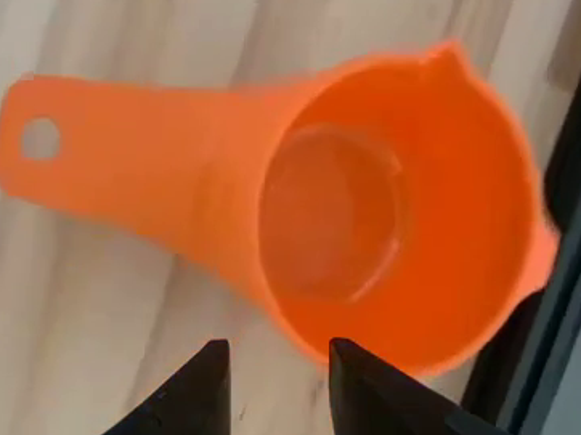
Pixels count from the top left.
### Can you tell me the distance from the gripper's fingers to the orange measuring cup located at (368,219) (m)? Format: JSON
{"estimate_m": 0.086}

